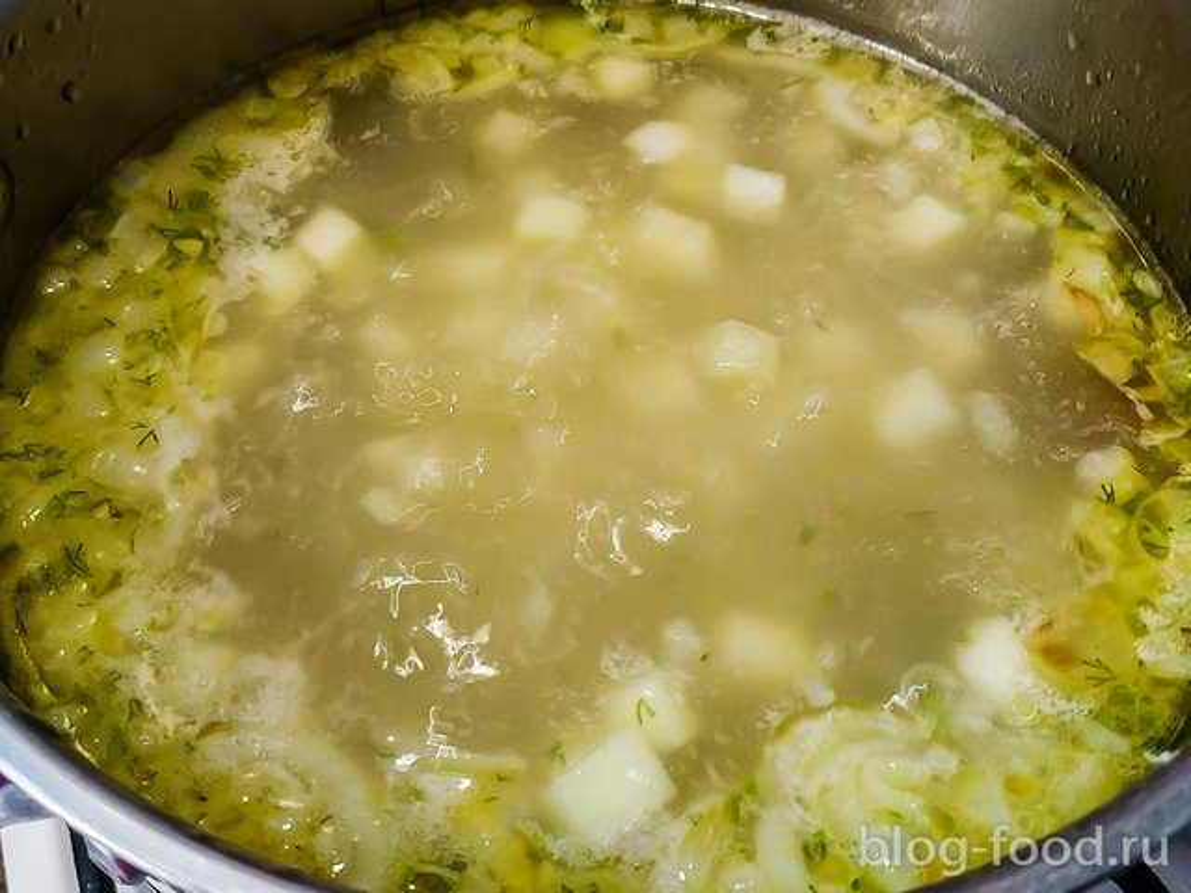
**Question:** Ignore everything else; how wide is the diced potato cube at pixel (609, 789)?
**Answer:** That'd be about 0.015 m.

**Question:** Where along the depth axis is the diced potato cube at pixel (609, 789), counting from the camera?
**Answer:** Maybe 0.322 m.

